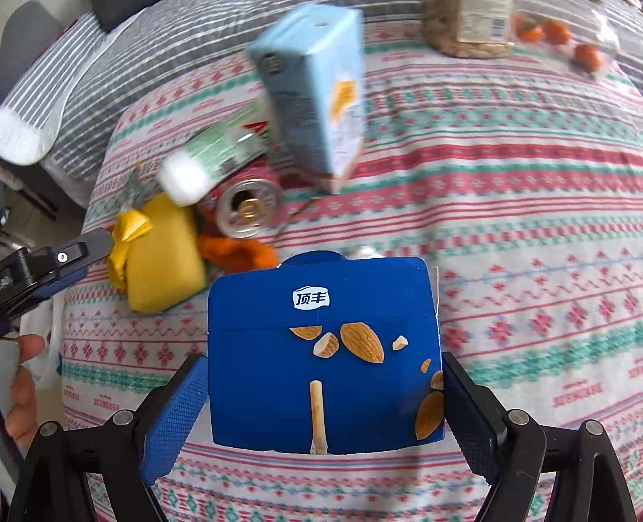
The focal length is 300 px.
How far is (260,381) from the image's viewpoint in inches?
3.35

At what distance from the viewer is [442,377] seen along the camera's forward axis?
0.080 metres

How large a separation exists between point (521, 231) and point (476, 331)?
7.4cm

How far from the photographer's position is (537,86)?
0.196m

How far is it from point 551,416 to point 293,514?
16.9 cm

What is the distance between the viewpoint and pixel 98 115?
369 millimetres

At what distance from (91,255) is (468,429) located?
19.4 centimetres

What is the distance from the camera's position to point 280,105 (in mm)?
129

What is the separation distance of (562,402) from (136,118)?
20.93 inches

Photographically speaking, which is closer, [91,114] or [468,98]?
[468,98]

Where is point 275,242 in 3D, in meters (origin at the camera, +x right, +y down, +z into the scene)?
(-0.034, -0.021, 0.209)

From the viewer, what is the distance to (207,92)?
29.1 cm

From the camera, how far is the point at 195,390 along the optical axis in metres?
0.081

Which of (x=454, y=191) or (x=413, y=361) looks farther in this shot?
(x=454, y=191)

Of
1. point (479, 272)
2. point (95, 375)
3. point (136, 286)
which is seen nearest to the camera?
point (479, 272)

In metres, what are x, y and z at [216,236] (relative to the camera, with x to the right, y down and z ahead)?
(-0.077, -0.025, 0.204)

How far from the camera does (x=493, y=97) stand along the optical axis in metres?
0.202

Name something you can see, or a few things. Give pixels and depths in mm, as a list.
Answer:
- red can (249, 205): 193 mm
- yellow packet (161, 257): 190 mm
- pale blue carton (318, 96): 120 mm
- patterned tablecloth (523, 249): 160 mm
